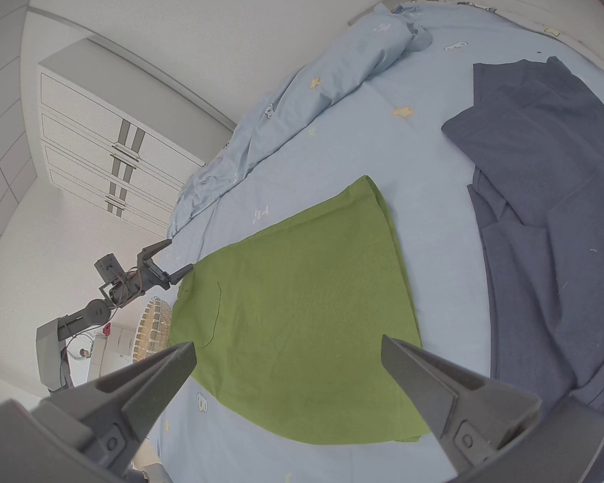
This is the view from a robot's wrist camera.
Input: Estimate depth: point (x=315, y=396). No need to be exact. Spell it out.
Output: seventeen centimetres
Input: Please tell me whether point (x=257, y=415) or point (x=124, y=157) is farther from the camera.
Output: point (x=124, y=157)
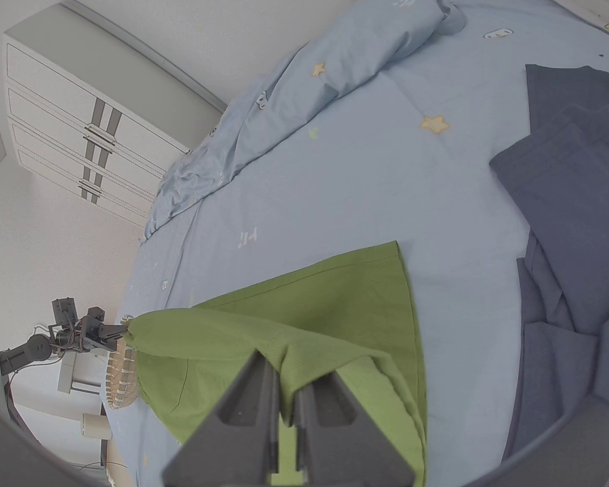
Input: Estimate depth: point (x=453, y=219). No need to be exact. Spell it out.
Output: eighteen centimetres
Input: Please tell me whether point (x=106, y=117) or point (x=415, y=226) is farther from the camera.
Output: point (x=106, y=117)
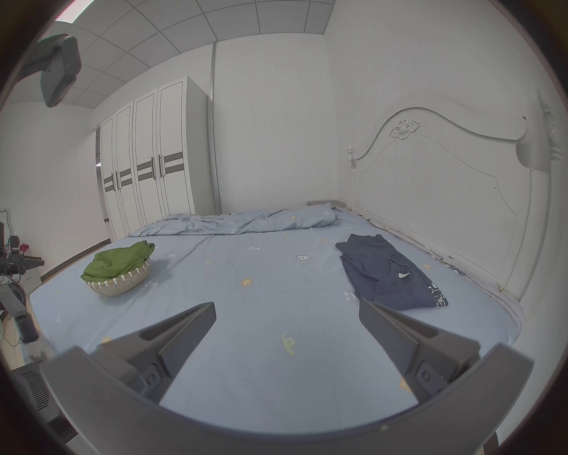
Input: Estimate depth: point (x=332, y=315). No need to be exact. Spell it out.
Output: thirty centimetres
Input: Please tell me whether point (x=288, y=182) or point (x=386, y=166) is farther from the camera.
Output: point (x=288, y=182)
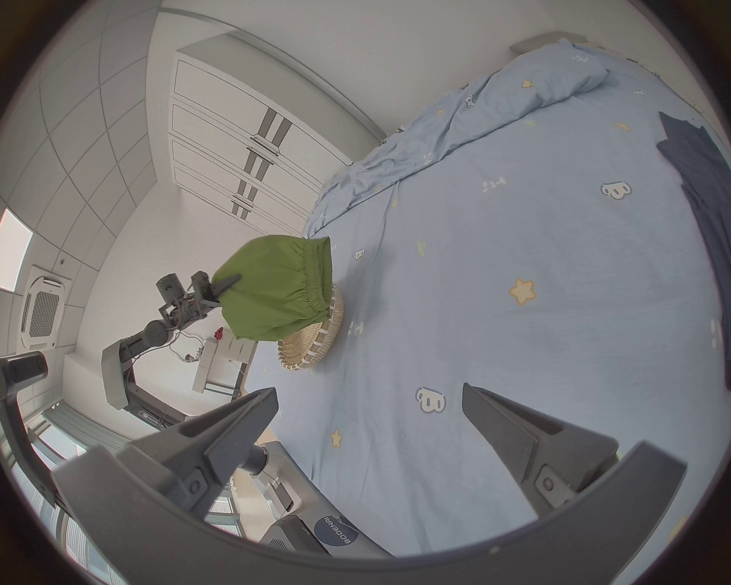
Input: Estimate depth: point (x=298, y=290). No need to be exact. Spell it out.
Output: forty centimetres
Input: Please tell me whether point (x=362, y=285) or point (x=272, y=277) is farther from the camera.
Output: point (x=362, y=285)
